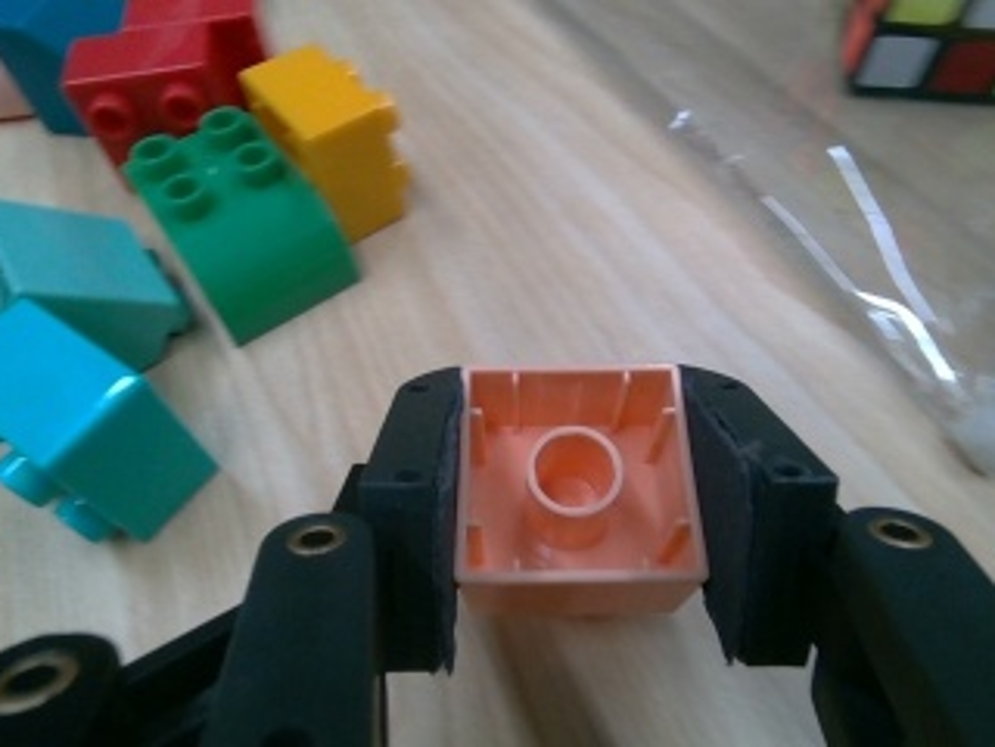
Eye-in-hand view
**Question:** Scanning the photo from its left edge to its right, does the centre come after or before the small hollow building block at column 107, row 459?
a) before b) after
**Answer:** b)

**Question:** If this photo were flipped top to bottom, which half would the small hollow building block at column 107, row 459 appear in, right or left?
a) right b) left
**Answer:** b)

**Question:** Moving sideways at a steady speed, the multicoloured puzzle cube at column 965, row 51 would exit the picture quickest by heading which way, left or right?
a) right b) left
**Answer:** a)

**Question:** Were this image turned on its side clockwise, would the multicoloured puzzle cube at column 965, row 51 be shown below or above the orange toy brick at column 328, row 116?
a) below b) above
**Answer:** a)

